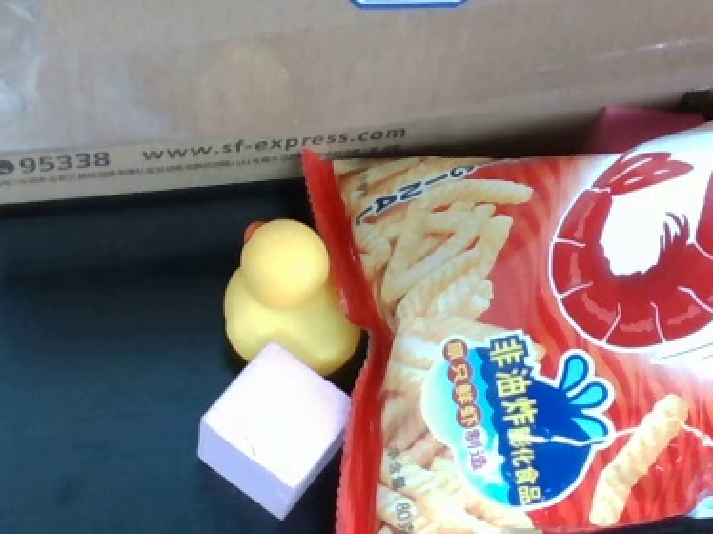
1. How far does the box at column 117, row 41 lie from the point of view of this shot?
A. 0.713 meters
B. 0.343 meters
B
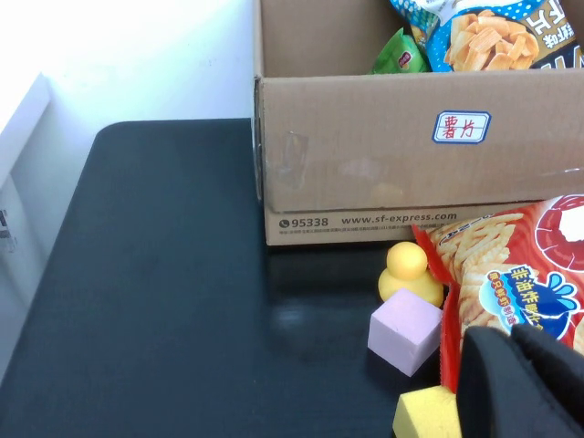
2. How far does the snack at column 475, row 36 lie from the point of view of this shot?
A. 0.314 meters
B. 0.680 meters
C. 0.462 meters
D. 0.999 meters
C
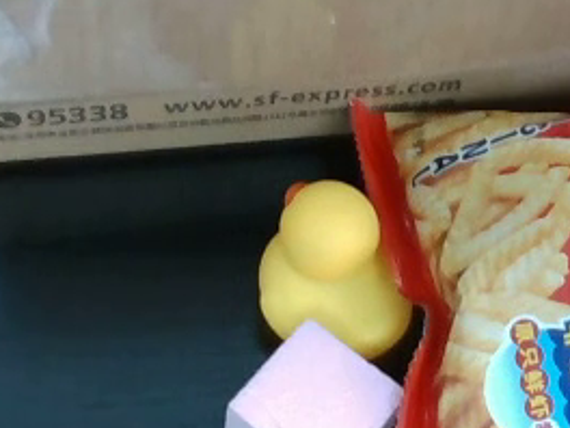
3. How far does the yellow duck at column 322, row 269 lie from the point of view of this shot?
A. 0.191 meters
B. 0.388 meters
B
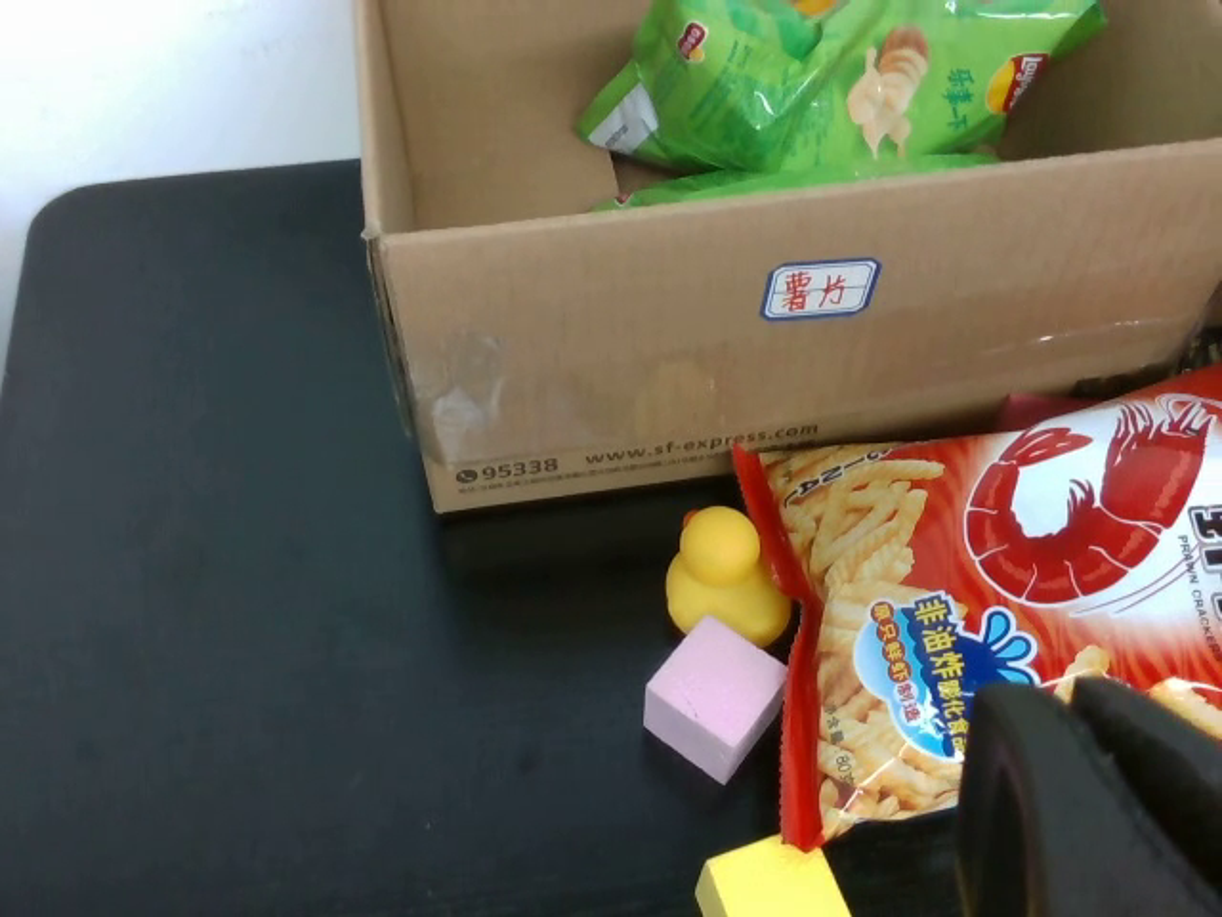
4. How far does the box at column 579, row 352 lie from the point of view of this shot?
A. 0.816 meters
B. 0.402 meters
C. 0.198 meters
B
